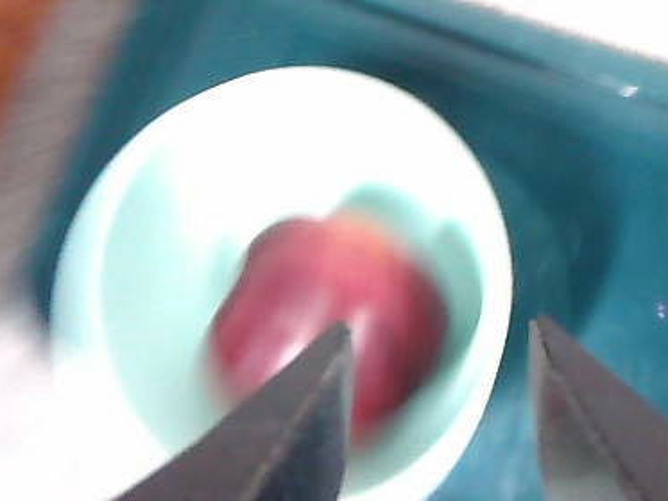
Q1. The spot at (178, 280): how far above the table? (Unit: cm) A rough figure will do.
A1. Its height is 3 cm.

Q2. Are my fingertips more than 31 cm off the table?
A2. No.

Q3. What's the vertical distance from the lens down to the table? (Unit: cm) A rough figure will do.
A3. It's 26 cm up.

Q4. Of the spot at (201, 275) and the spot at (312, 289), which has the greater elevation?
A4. It's the spot at (312, 289).

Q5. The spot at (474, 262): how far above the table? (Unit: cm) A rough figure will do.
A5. It's 3 cm up.

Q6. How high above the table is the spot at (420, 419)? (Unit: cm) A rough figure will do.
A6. It's 4 cm up.

